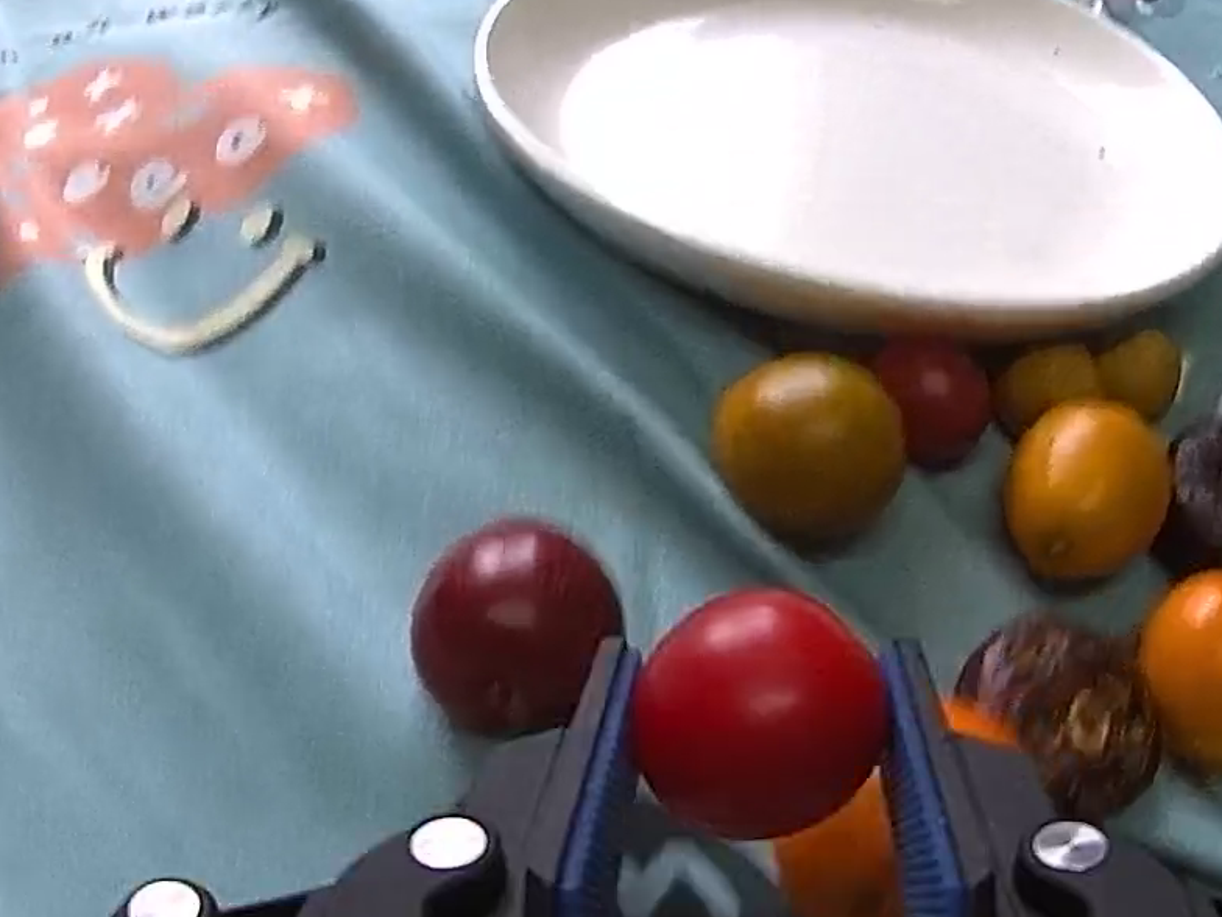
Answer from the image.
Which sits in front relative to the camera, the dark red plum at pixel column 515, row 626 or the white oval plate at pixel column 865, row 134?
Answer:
The dark red plum.
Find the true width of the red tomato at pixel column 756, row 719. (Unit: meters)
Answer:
Around 0.030 meters.
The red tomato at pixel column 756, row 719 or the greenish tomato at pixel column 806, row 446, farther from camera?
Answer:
The greenish tomato.
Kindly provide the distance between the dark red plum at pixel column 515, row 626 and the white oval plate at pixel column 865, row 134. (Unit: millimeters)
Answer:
Around 221 millimeters.
